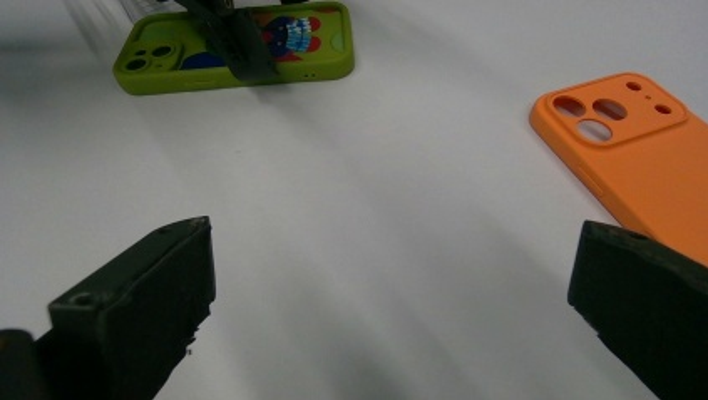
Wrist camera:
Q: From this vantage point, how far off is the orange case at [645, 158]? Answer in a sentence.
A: From the lens, the orange case at [645, 158] is about 176 millimeters away.
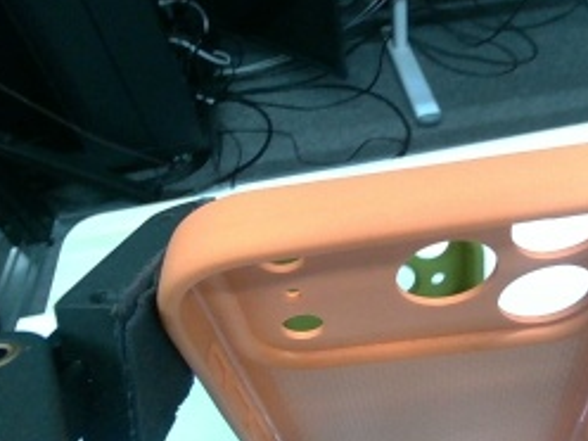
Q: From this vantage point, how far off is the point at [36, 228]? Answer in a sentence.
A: From the lens, the point at [36, 228] is about 1305 millimeters away.
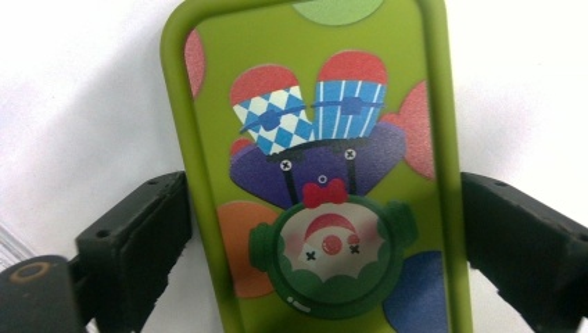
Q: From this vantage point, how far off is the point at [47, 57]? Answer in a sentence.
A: From the lens, the point at [47, 57] is about 93 millimeters away.
